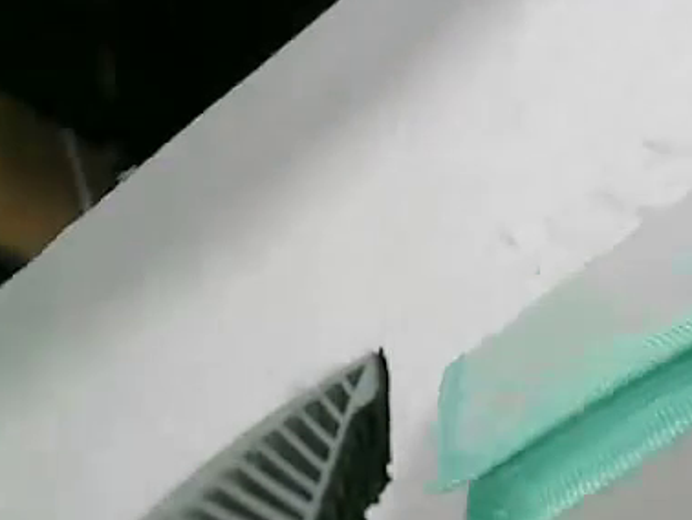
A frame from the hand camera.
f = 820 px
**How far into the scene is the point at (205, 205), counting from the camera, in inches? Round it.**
19 inches

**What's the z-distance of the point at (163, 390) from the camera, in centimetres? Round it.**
43 centimetres

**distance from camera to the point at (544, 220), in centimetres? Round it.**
34 centimetres

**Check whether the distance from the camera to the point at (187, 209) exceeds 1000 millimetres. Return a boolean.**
False

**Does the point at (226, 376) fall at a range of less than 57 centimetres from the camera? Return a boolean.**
True

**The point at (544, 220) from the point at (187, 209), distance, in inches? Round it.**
9 inches

